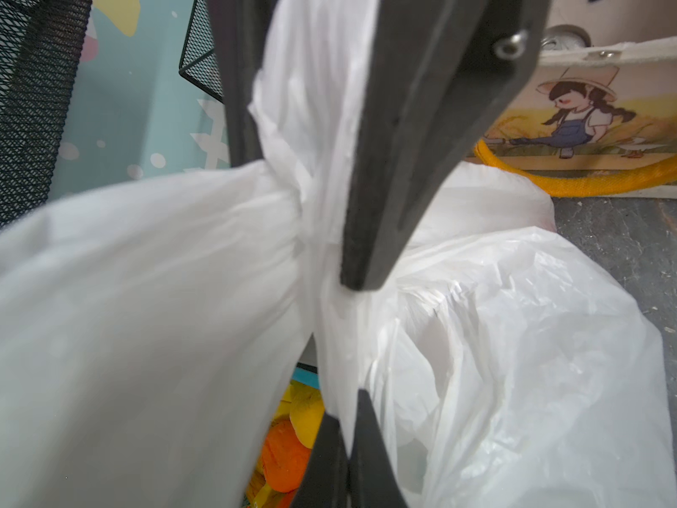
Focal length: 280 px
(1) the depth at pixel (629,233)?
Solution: Maybe 27.1 centimetres.
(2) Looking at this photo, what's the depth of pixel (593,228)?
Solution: The camera is 28.8 centimetres from pixel (593,228).
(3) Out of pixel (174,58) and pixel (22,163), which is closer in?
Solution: Pixel (22,163), I think.
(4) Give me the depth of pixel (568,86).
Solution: Looks like 19.4 centimetres.
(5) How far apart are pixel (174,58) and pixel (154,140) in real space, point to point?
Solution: Around 13.6 centimetres, point to point.
